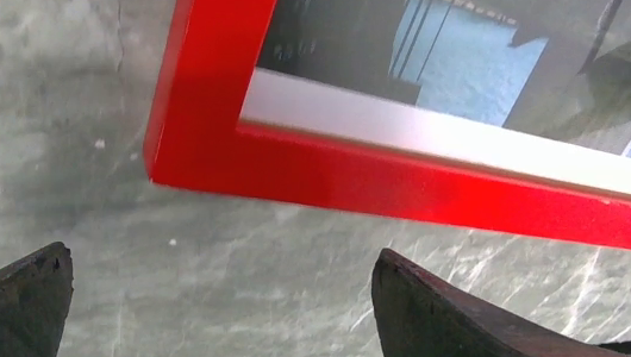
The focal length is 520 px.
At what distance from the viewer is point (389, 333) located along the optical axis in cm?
13.3

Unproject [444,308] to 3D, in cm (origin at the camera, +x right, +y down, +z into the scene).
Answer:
(2.4, 2.5, 10.0)

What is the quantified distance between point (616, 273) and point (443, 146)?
0.155 metres

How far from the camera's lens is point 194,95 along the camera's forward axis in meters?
0.136

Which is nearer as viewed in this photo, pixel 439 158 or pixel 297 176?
pixel 297 176

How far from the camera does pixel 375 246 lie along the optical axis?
0.210 meters

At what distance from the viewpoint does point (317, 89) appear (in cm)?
16.0

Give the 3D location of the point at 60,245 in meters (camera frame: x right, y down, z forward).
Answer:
(-0.070, 0.018, 0.132)

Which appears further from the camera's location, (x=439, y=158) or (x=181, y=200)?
(x=439, y=158)

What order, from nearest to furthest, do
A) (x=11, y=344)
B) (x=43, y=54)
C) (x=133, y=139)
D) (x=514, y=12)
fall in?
1. (x=11, y=344)
2. (x=43, y=54)
3. (x=133, y=139)
4. (x=514, y=12)

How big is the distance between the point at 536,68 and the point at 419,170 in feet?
0.180

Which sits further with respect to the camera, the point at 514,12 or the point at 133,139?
the point at 514,12

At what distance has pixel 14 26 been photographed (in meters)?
0.121

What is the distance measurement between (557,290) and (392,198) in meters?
0.142

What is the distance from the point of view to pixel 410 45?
16.6cm

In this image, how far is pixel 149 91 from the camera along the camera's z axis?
143mm

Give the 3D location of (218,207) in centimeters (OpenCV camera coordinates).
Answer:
(-3.3, 1.0, 17.2)

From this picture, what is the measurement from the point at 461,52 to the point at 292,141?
0.209ft

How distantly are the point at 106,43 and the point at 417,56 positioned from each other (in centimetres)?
9.5

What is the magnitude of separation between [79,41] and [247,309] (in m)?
0.119

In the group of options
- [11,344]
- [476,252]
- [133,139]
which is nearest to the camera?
[11,344]

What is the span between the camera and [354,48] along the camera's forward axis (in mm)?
159

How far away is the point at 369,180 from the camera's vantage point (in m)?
0.174
